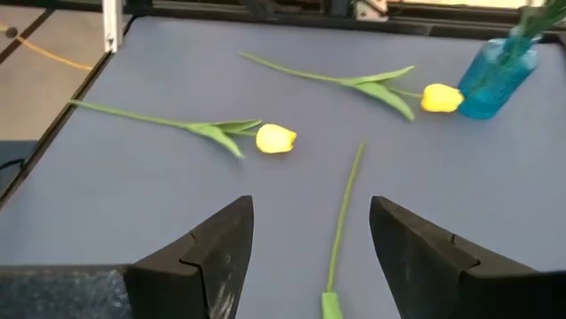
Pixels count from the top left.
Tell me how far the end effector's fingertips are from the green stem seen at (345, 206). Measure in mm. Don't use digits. Two hundred thirteen millimetres.
